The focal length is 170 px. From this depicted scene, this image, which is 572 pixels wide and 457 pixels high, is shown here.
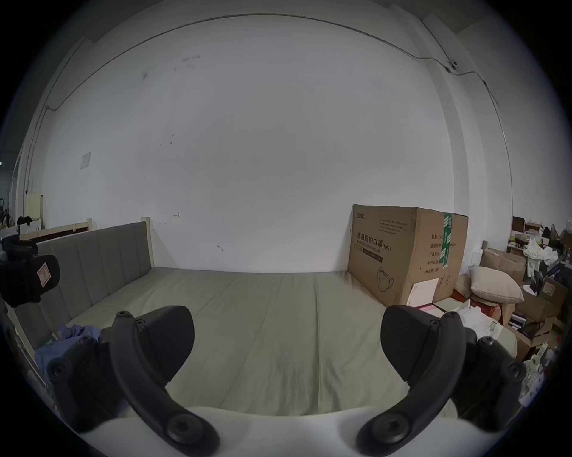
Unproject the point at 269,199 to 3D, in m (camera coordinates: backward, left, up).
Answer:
(-1.083, 0.109, 0.191)

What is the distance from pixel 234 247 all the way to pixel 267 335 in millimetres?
692

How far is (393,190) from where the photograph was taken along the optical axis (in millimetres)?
1124

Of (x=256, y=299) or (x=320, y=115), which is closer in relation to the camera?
(x=256, y=299)

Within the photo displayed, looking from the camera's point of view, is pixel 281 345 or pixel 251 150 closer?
pixel 281 345

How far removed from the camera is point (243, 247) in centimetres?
111.1

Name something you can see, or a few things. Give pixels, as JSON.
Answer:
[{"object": "pillow", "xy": [494, 284]}]

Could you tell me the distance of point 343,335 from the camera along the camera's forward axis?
1.712 feet

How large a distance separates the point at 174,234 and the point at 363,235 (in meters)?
1.298

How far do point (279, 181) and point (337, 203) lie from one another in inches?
16.71

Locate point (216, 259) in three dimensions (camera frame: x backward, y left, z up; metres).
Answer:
(-1.105, 0.482, -0.212)

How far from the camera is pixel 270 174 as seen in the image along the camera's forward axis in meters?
1.061

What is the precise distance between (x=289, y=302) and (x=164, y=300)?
24.39 inches

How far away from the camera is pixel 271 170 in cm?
105.8

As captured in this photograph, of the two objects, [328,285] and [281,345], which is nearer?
[281,345]

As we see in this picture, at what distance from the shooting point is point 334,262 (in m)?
1.187

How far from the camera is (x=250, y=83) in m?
0.940

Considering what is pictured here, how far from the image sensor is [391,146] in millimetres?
1070
